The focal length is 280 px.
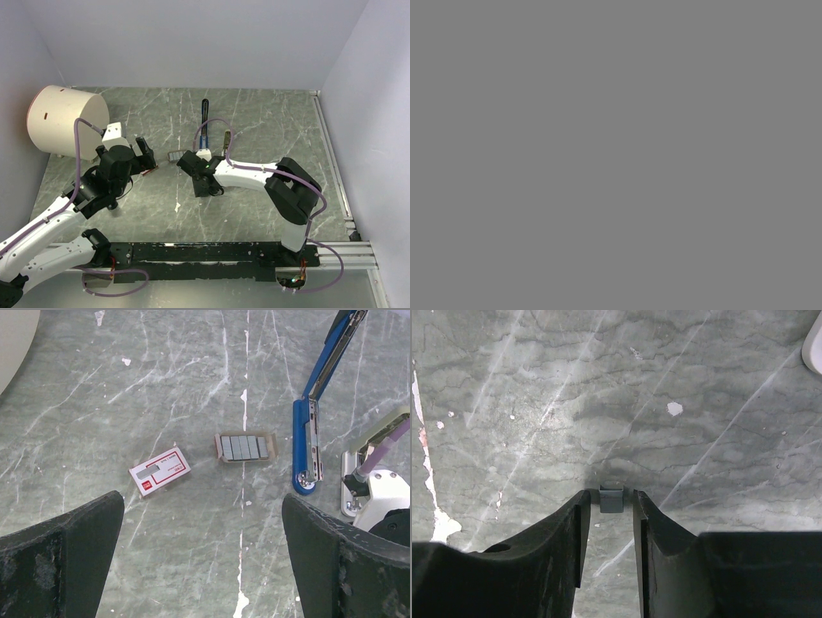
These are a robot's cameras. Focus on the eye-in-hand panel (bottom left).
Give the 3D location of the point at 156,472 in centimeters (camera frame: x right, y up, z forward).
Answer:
(-5.9, -1.0, 34.4)

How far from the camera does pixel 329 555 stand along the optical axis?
0.288ft

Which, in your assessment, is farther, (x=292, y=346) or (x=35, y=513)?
(x=292, y=346)

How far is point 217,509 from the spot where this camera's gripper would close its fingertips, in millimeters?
223

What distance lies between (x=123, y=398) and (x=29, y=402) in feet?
0.37

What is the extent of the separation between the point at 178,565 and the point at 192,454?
144 mm

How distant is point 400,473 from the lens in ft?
1.54

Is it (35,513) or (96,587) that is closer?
(96,587)

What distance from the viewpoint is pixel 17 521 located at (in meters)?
0.31

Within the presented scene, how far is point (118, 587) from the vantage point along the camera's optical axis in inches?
12.34

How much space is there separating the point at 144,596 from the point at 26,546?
0.900ft

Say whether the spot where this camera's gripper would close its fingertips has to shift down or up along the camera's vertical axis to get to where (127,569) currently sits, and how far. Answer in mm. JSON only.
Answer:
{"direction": "down", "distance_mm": 104}

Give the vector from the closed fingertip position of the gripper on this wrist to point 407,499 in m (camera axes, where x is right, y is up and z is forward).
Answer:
(0.193, -0.015, 0.104)

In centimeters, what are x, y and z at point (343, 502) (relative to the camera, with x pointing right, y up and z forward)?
(21.2, -5.8, 41.4)

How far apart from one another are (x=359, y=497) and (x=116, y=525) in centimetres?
24.5

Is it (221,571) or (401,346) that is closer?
(221,571)

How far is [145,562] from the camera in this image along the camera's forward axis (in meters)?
0.33

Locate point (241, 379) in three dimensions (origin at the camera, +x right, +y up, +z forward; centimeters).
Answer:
(5.7, 13.2, 43.4)

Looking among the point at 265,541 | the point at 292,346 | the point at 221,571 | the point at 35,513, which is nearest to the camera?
the point at 35,513

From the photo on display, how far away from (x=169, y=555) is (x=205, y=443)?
0.15 meters

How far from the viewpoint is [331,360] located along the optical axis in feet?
1.27

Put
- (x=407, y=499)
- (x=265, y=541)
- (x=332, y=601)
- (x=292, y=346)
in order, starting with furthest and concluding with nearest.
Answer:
(x=292, y=346) > (x=265, y=541) > (x=407, y=499) > (x=332, y=601)

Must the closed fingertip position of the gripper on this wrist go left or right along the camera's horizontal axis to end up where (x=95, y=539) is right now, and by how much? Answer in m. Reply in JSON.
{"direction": "left", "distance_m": 0.043}

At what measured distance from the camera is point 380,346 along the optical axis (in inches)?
21.49

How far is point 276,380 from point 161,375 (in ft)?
0.62

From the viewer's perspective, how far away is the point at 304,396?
429 mm

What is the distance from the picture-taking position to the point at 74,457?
0.34 metres
